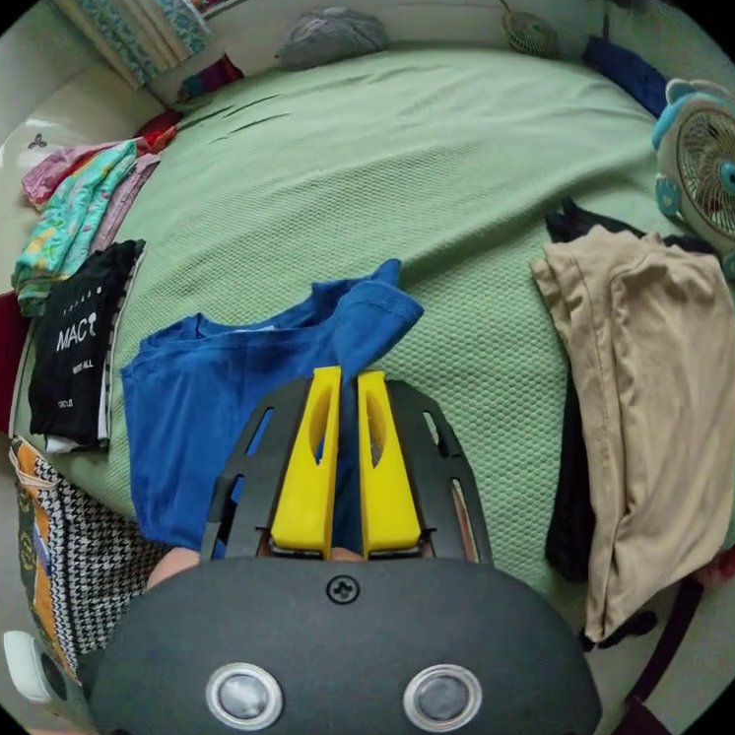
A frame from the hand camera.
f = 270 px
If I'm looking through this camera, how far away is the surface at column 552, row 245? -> Estimated at 21.5 cm.
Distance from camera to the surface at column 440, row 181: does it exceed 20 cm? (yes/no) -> yes
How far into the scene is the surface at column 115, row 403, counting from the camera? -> Close to 31.9 cm.
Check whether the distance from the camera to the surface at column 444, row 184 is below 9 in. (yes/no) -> no
